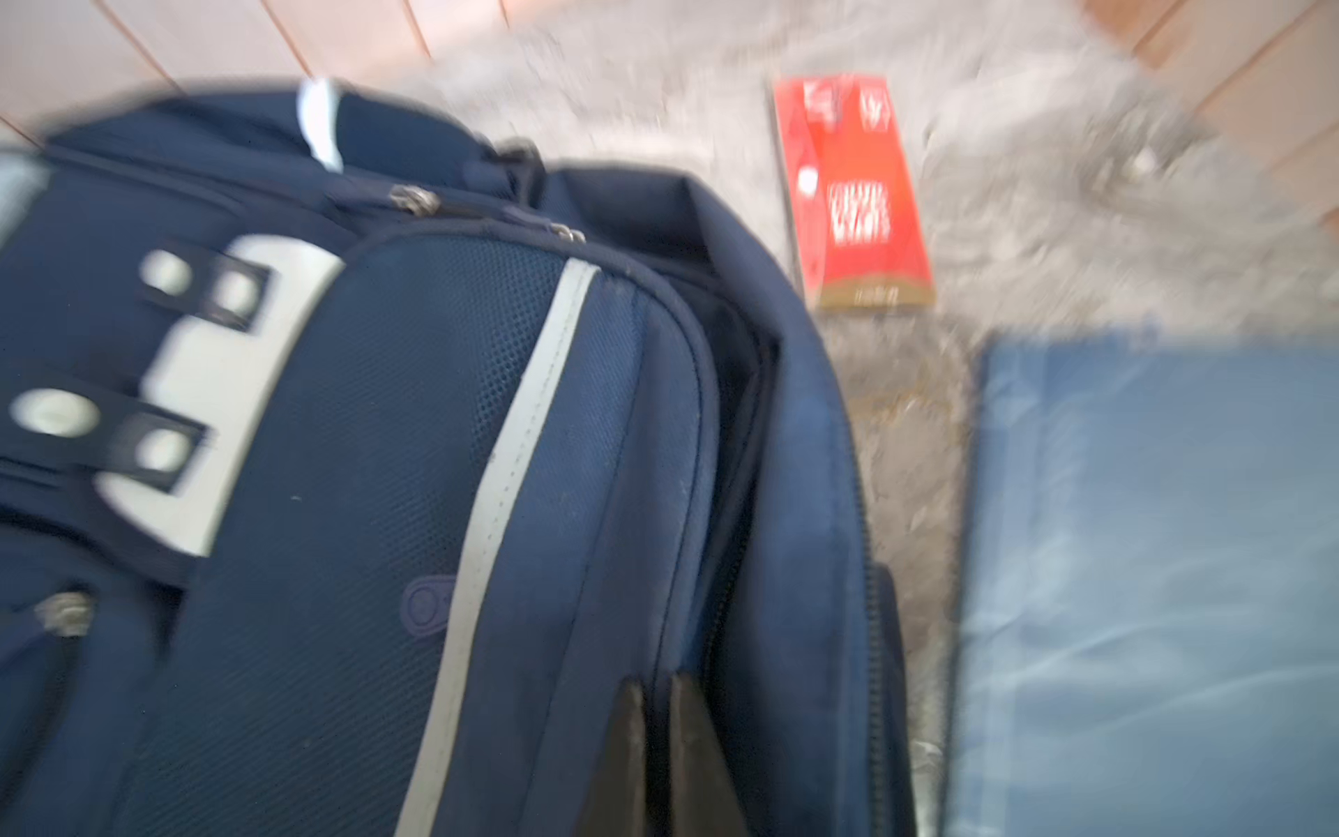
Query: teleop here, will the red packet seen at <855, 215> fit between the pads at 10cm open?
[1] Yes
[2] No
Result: 1
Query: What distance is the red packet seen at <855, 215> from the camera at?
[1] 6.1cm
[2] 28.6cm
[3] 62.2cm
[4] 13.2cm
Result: 2
